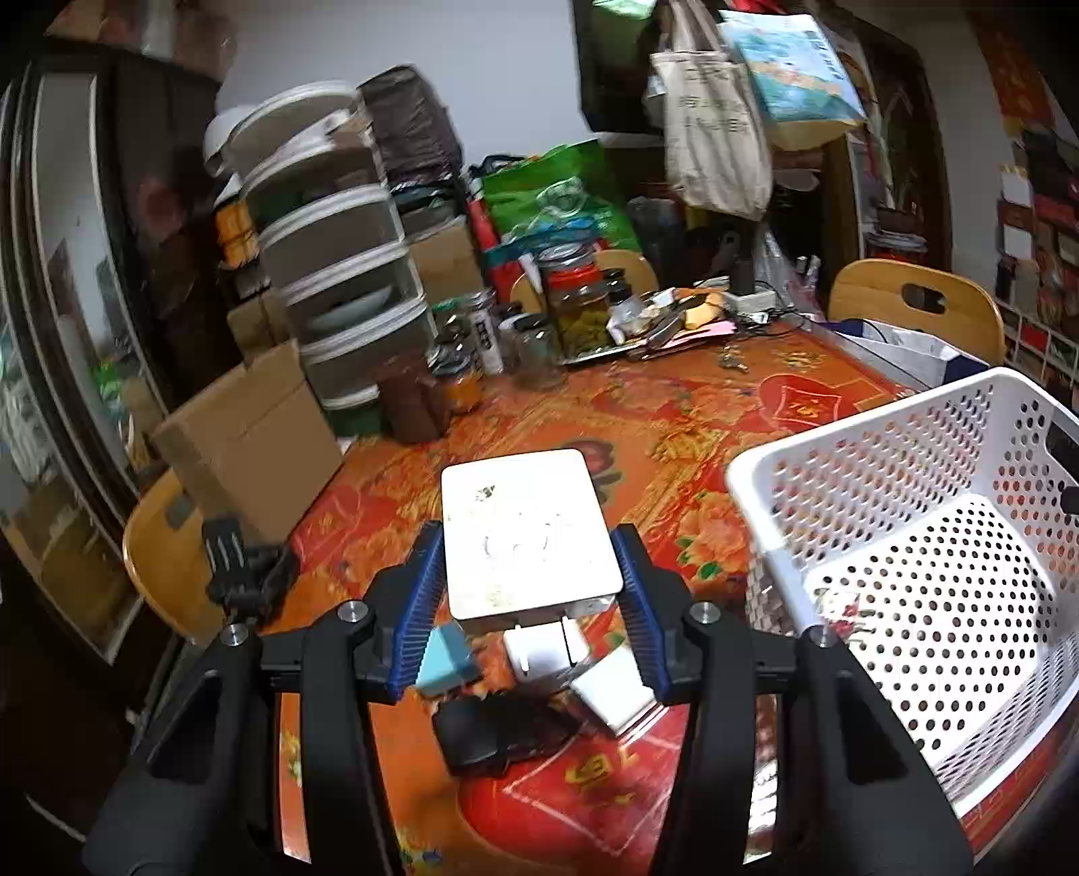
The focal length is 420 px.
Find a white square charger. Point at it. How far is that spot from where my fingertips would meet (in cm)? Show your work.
Where the fingertips would meet: at (528, 531), depth ≈ 13.1 cm
White square charger: at (527, 533), depth ≈ 10.9 cm
Ahead = object depth − fingertip depth = 10.9 − 13.1 = -2.2 cm
Right of the fingertips ≈ 0.0 cm
Down from the fingertips ≈ -0.5 cm
Straight-line distance = √(ahead² + right² + down²) = √((-2.2)² + 0.0² + (-0.5)²) = 2.3 cm
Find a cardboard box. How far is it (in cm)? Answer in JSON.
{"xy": [250, 439], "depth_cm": 42.5}
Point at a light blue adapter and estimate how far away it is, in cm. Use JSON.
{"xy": [446, 661], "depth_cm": 24.3}
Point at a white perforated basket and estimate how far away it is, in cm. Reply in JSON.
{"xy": [870, 432], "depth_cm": 19.1}
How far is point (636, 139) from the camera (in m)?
1.135
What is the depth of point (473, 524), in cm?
11.1
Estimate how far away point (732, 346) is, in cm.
60.0
